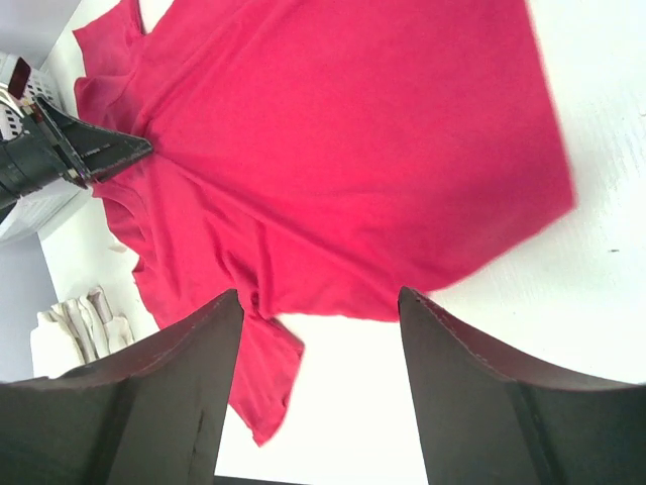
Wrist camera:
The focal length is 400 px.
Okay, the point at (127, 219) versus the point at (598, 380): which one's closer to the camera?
Going with the point at (598, 380).

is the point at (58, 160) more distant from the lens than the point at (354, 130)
Yes.

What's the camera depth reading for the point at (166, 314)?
54.1 cm from the camera.

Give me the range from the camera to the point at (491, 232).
28.9 cm from the camera.

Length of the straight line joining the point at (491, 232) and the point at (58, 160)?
About 44.8 cm.

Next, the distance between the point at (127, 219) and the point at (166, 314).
About 14.4 cm, straight-line.

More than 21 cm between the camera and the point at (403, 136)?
Yes.

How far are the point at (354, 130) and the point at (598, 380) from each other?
The distance is about 29.5 cm.

